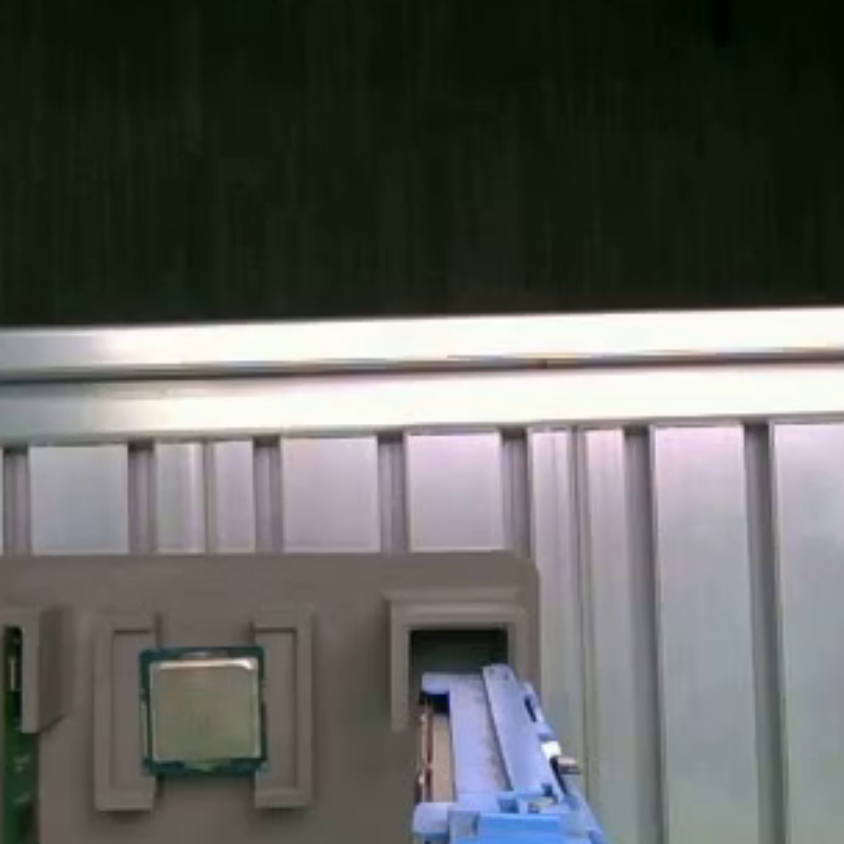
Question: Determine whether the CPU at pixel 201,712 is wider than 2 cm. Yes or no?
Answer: yes

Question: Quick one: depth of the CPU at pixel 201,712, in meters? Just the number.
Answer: 0.324

